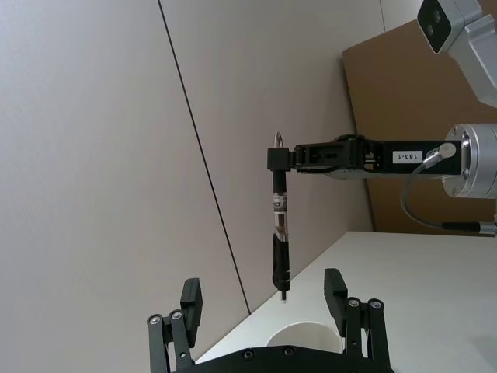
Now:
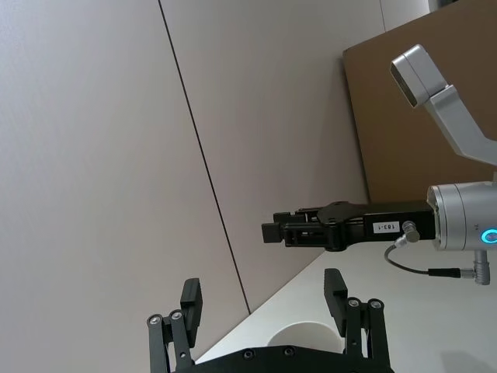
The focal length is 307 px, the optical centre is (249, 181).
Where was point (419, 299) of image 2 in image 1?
[419, 299]
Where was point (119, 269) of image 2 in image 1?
[120, 269]
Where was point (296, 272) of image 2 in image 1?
[296, 272]
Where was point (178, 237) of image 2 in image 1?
[178, 237]
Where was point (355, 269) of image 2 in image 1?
[355, 269]
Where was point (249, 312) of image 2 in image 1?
[249, 312]
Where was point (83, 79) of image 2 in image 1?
[83, 80]
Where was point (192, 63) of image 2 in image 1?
[191, 63]
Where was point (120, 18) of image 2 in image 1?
[120, 19]
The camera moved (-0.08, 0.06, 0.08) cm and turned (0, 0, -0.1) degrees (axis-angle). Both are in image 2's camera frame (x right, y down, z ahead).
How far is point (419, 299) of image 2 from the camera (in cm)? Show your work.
Same point in image 1: (419, 299)
Lens distortion: small
Without the rotation = (419, 299) rotated by (0, 0, 0.1) degrees = (419, 299)
Parallax in x = 419 - 419 = 0 px, too small to triangulate
Estimated depth ≈ 53.3 cm
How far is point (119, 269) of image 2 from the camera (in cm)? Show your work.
Same point in image 1: (120, 269)
Lens distortion: small
Without the rotation = (120, 269) rotated by (0, 0, 0.1) degrees = (120, 269)
Parallax in x = 120 - 119 = 1 px, too small to triangulate
Estimated depth ≈ 42.7 cm
